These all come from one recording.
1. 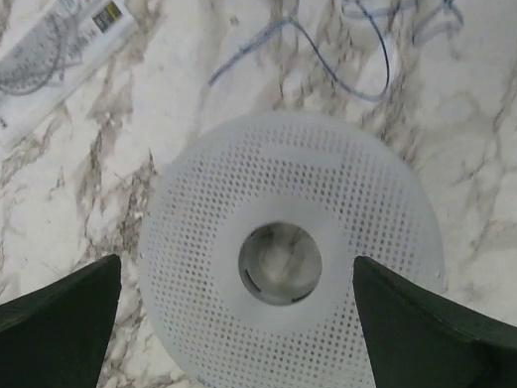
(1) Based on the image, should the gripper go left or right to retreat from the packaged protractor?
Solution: Right
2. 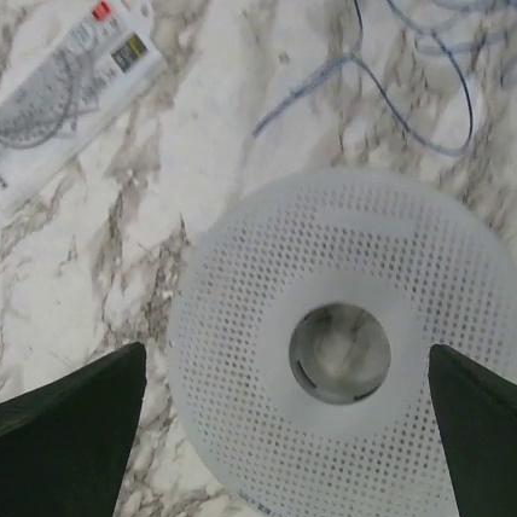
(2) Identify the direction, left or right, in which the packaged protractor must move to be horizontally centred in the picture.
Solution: Right
